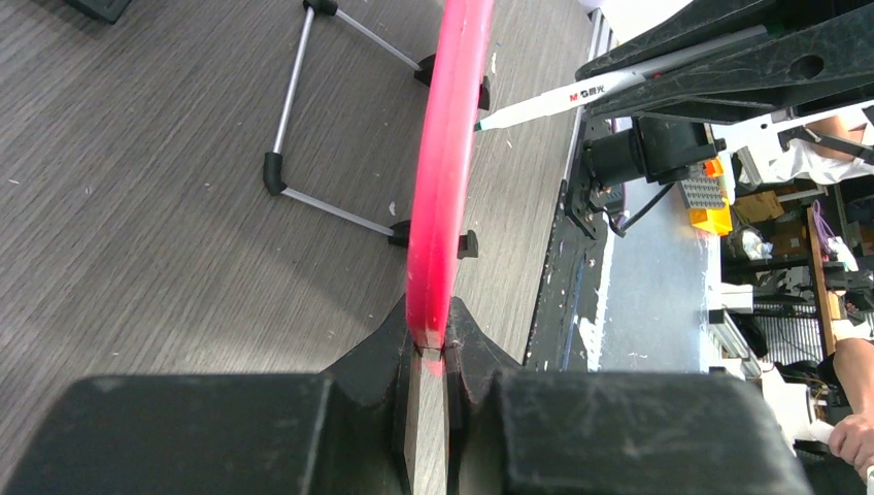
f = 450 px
1. Along the approach vector, what's the offset from the TCP to the marker seen at x=593, y=88? [cm] Use a full sentence.
Along the tool axis, the marker seen at x=593, y=88 sits beyond the tool tip by 9 centimeters.
2. The marker seen at x=593, y=88 is on the left or the right of the end effector? Use a full sentence.
Relative to the end effector, the marker seen at x=593, y=88 falls on the right.
